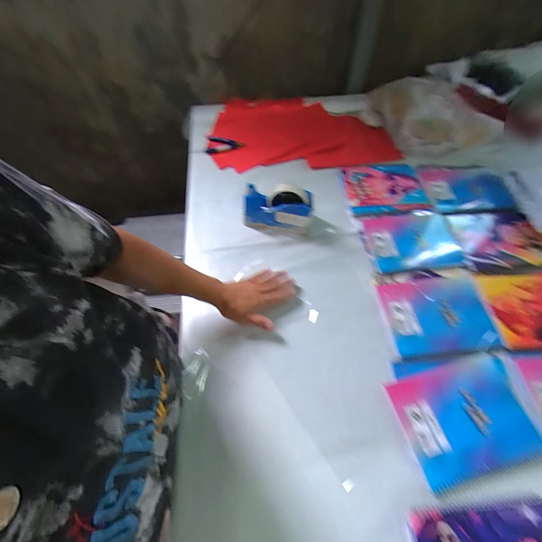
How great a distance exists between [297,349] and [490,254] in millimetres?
475

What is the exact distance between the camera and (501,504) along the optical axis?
0.369m

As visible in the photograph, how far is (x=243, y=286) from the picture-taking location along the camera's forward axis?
506 mm

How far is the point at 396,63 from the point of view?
1027mm

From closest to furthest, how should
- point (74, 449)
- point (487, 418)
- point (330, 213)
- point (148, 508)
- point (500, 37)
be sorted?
point (74, 449) → point (148, 508) → point (487, 418) → point (330, 213) → point (500, 37)

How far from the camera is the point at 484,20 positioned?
0.873 m

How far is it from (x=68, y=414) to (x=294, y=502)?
38.2cm

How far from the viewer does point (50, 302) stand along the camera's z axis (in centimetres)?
17.4

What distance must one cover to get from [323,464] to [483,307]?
16.43 inches

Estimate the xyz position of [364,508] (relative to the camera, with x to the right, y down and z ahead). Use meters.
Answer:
(0.132, 0.334, 0.376)

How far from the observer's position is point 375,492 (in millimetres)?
381

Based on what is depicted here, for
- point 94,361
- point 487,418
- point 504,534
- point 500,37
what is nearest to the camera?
point 94,361

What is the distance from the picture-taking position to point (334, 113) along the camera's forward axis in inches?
34.79

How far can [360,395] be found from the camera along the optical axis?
0.442 metres

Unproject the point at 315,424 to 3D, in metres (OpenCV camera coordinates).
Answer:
(0.071, 0.247, 0.430)

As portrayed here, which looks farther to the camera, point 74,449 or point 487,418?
point 487,418

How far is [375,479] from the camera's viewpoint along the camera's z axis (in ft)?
1.273

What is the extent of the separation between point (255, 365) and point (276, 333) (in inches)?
2.71

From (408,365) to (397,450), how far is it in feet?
0.435

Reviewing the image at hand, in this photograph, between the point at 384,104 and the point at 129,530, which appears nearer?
the point at 129,530

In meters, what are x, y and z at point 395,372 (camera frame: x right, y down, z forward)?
(0.215, 0.175, 0.459)

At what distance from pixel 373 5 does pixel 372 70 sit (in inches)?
8.60
